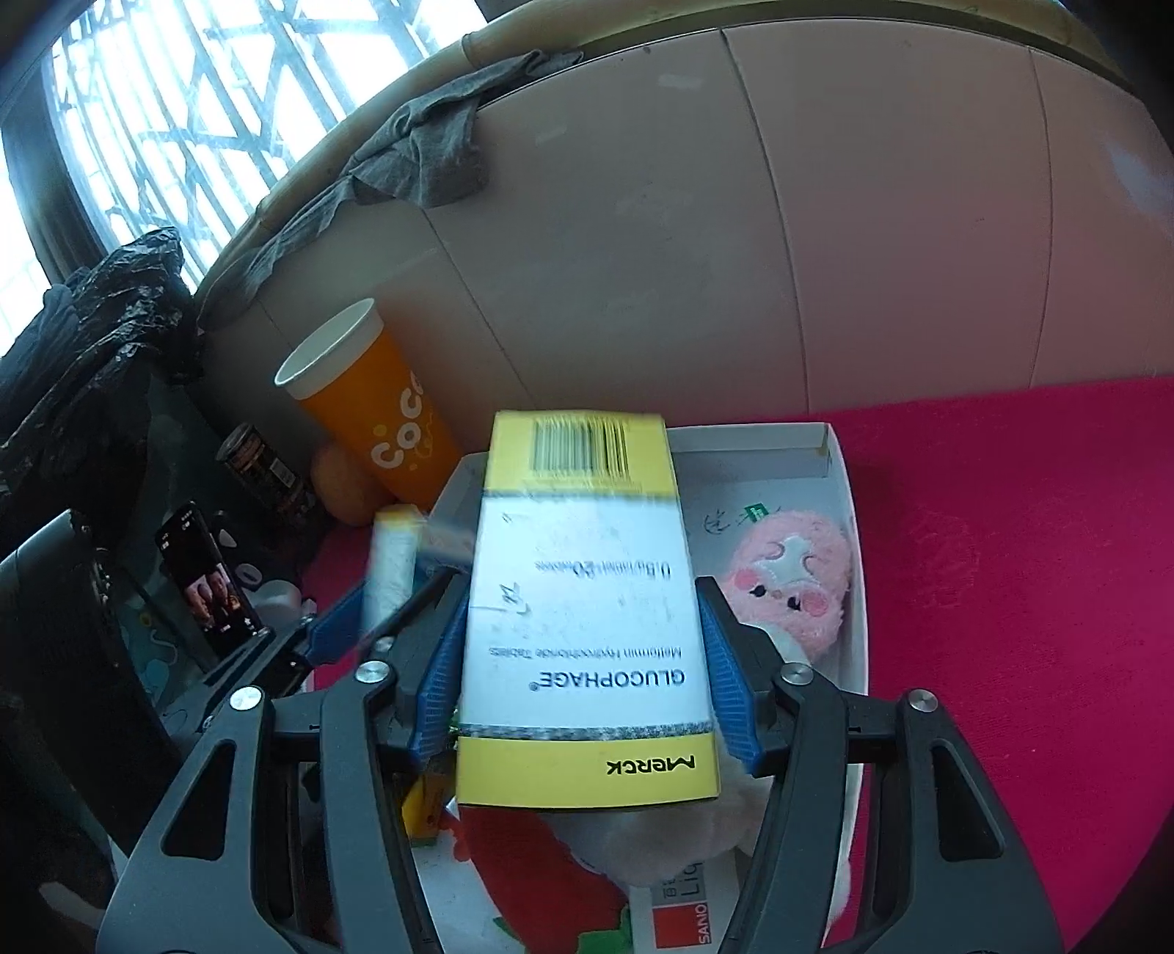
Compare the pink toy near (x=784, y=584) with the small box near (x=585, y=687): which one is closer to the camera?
The small box.

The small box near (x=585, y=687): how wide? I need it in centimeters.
5.3 cm.

